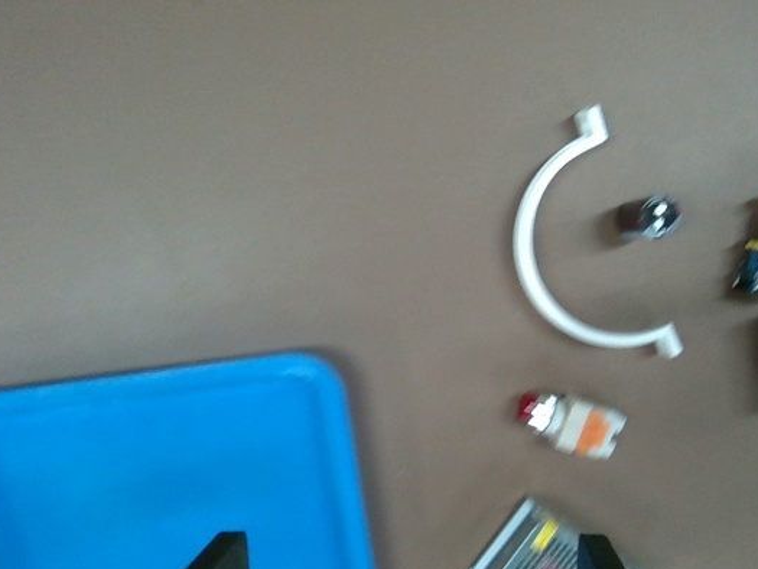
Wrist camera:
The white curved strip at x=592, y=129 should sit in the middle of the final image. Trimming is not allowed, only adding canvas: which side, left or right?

right

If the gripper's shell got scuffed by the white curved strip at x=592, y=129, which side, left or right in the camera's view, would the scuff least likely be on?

left

